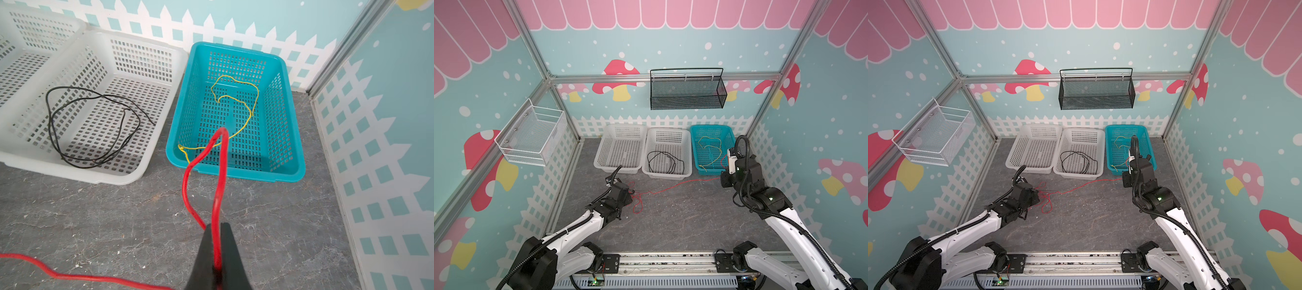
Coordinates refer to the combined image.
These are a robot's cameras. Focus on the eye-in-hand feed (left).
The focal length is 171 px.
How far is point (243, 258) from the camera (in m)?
0.335
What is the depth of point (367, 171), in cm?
40.5
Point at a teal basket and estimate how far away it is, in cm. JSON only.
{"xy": [293, 174], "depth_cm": 31.9}
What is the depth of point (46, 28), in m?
0.471
